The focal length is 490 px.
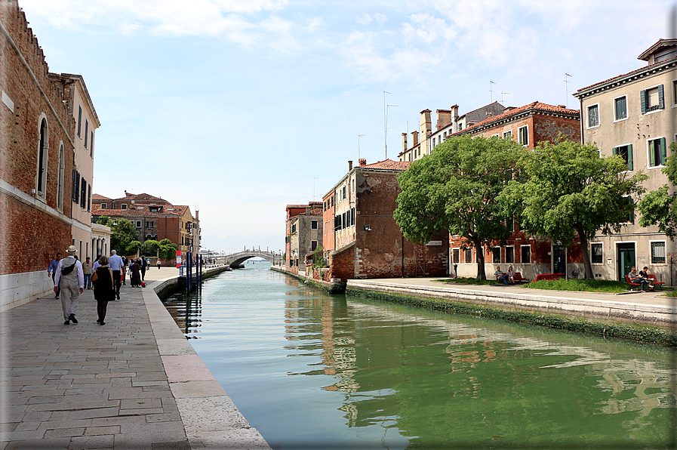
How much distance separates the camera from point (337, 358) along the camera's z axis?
9422mm

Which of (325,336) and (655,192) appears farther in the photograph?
(655,192)

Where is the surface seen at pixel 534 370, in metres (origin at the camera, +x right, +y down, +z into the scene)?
(3.36, 2.48, 8.30)

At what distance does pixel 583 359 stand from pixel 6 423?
9.09 metres

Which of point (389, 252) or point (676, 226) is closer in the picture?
point (676, 226)

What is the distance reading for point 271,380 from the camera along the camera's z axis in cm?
748

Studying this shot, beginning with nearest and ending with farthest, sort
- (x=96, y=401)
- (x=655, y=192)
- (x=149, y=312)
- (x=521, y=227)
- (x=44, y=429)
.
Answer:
(x=44, y=429)
(x=96, y=401)
(x=149, y=312)
(x=655, y=192)
(x=521, y=227)

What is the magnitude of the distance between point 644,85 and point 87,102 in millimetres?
25130

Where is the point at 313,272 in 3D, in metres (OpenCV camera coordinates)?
(-1.96, 3.77, 38.16)

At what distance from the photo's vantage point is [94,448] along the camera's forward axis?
10.1 ft

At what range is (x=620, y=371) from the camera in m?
8.27

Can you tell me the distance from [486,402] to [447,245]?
90.0 feet

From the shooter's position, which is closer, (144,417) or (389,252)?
(144,417)

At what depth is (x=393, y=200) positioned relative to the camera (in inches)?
1277

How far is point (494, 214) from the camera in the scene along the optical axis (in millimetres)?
22141

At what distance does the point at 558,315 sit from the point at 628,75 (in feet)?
45.4

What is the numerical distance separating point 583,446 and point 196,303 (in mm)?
20207

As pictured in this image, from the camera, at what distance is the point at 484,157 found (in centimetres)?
2298

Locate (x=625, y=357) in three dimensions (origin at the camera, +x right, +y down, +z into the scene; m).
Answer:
(5.58, 2.58, 9.45)

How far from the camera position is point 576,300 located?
497 inches

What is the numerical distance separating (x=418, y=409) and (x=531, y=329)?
8454 mm

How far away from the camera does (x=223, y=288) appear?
35219 mm

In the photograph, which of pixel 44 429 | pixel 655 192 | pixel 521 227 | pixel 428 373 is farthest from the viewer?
pixel 521 227
